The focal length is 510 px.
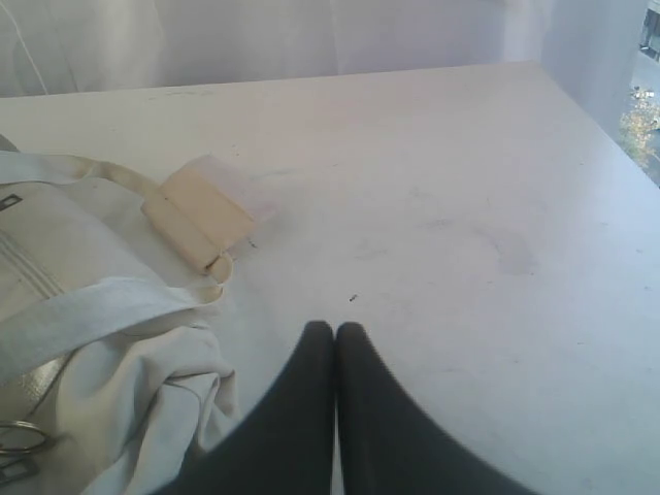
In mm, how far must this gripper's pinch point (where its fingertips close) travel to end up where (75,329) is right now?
162

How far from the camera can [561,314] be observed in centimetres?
33.1

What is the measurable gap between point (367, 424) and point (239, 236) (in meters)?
0.326

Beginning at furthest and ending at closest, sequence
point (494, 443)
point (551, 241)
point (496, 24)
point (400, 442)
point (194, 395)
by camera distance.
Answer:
point (496, 24) → point (551, 241) → point (494, 443) → point (194, 395) → point (400, 442)

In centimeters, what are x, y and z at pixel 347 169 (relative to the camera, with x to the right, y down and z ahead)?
(1.7, -5.5, 49.3)

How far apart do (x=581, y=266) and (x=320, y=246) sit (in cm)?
19.0

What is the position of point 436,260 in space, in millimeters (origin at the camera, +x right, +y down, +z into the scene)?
(80, 26, 379)

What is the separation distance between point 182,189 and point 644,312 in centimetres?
34.6

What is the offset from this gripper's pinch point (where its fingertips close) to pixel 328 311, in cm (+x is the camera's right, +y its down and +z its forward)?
(-0.2, 2.5, 22.4)

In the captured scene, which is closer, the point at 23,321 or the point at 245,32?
the point at 23,321

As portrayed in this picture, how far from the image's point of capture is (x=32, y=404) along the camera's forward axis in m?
0.212

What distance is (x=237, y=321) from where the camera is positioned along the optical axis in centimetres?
34.3

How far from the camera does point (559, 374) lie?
29.5 cm

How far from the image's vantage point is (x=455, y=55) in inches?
28.00

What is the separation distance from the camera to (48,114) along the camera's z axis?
64.8 cm

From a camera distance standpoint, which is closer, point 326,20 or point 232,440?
point 232,440

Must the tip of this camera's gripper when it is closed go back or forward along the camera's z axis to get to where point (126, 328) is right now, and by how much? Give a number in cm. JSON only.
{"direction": "forward", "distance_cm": 12.2}

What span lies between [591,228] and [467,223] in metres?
0.092

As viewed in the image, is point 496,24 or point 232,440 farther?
point 496,24

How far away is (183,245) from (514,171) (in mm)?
300

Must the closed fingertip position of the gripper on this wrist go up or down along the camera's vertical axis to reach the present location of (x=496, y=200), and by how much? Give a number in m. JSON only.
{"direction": "up", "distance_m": 0.055}

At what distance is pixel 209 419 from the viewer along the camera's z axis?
21.9 cm

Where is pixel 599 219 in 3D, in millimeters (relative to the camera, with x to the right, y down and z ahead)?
(214, -5, 405)

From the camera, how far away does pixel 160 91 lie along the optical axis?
68.7 cm

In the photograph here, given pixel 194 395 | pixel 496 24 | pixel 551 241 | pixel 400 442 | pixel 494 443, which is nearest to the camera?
pixel 400 442

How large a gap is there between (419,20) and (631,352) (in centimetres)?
52.1

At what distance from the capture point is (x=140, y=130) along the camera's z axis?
23.46 inches
